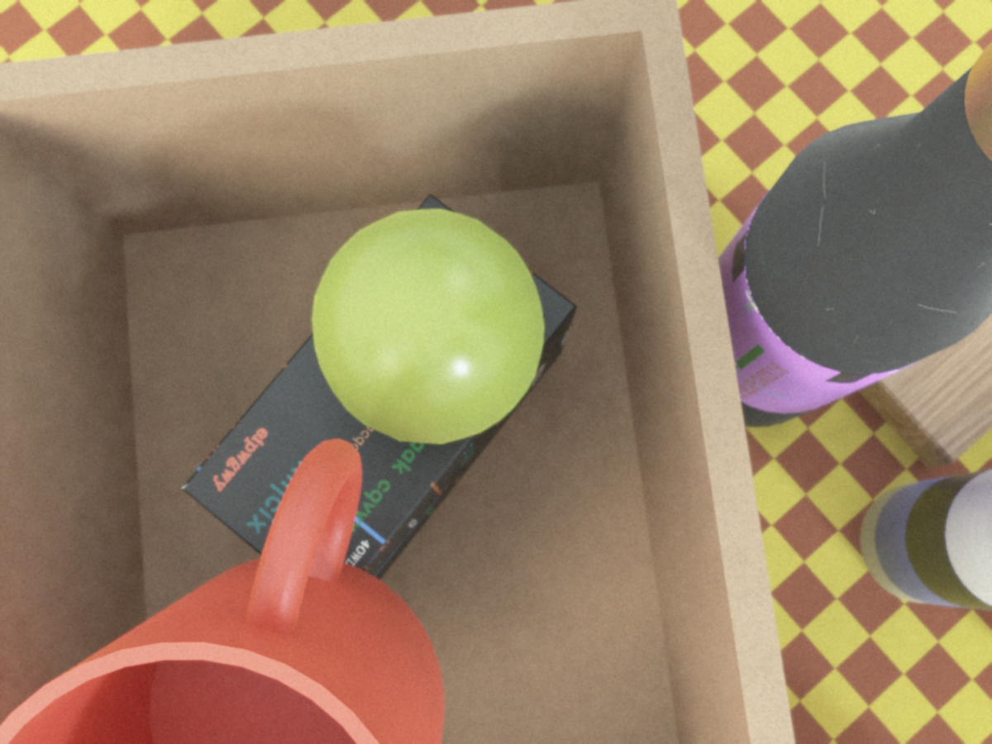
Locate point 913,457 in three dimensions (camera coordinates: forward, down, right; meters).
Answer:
(0.389, 0.031, 0.152)

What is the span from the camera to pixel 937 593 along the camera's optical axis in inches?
13.24

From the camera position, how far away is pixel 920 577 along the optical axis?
33.8cm

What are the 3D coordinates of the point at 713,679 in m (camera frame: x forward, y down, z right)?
(0.294, 0.084, 0.059)

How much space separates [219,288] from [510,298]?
16.7 centimetres

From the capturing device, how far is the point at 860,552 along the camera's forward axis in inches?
15.07

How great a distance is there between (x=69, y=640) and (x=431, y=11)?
0.262 m

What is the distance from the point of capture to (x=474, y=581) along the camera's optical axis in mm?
378

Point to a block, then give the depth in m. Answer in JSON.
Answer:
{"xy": [940, 399], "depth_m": 0.370}

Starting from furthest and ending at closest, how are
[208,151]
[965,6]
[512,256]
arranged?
[965,6]
[208,151]
[512,256]

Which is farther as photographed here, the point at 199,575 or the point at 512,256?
the point at 199,575

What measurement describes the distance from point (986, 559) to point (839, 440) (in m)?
0.102

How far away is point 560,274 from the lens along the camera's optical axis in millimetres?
397

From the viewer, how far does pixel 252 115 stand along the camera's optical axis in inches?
12.23

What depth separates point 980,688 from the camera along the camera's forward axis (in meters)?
0.375

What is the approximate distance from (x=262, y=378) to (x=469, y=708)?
138 mm

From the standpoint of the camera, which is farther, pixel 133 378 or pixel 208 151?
pixel 133 378

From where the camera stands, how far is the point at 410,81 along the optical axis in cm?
30.1
